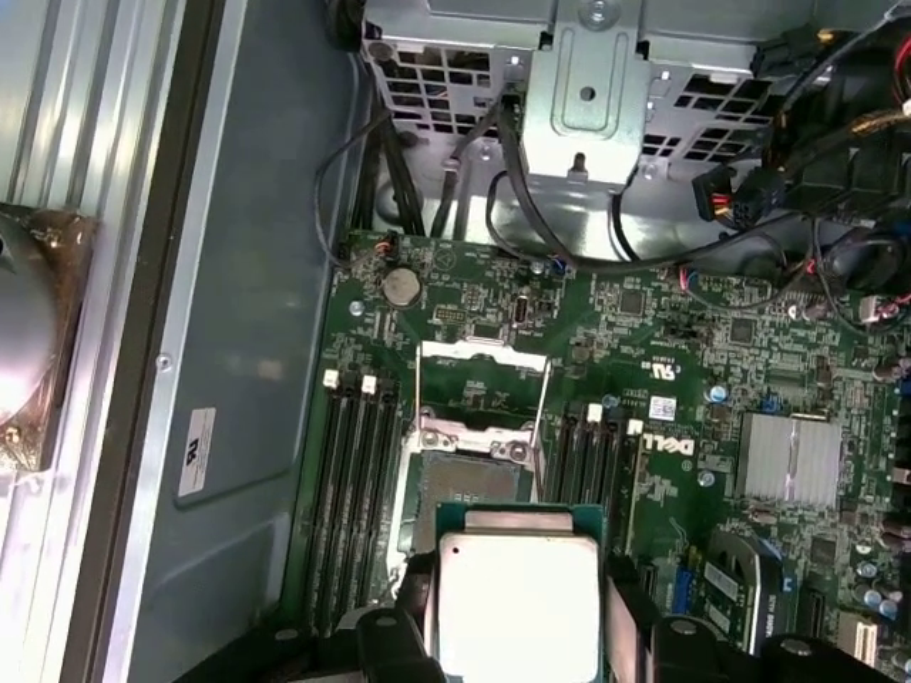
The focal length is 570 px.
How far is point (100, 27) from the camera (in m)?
0.363
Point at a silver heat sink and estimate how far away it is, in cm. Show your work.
Location: (790, 456)
Endpoints: (740, 456), (838, 465)
Span in pixels = √((838 - 740)² + (465 - 456)²) = 98 px
Real span ≈ 4.7 cm
Distance = focal length · real span / span in pixels = 570 · 4.7 / 98 = 27.3 cm
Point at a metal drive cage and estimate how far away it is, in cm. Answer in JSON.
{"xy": [584, 100], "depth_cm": 23.0}
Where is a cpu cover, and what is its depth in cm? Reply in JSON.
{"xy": [484, 352], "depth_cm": 30.3}
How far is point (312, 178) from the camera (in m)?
0.269
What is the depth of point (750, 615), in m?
0.221
